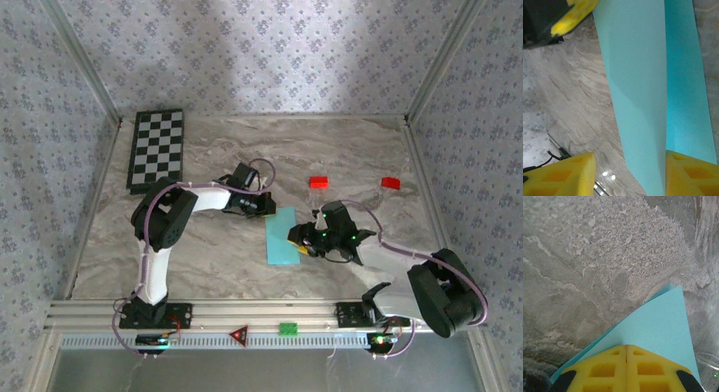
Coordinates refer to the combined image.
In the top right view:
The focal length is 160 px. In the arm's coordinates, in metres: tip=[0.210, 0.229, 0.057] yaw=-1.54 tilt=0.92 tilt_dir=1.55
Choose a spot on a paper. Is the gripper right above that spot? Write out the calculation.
Paper: pixel (637, 81)
Going straight down, the gripper lands at: (674, 131)
Gap right in the image ≈ -0.039 m
Gap up in the image ≈ 0.028 m
Image right, in the arm's axes = (cos(yaw), sin(yaw)) = (cos(-1.54), sin(-1.54)) = (0.031, -1.000)
Image up, in the arm's axes = (-sin(yaw), cos(yaw)) = (1.000, 0.031)
Move = gap right × image right + gap up × image up = -0.039 × (0.031, -1.000) + 0.028 × (1.000, 0.031) = (0.027, 0.040) m
New position = tip + move = (0.210, 0.229) + (0.027, 0.040) = (0.237, 0.269) m
Distance to move = √(0.027² + 0.040²) = 0.048 m
Lined up (within 0.02 m)? 0.048 ≥ 0.02, so no
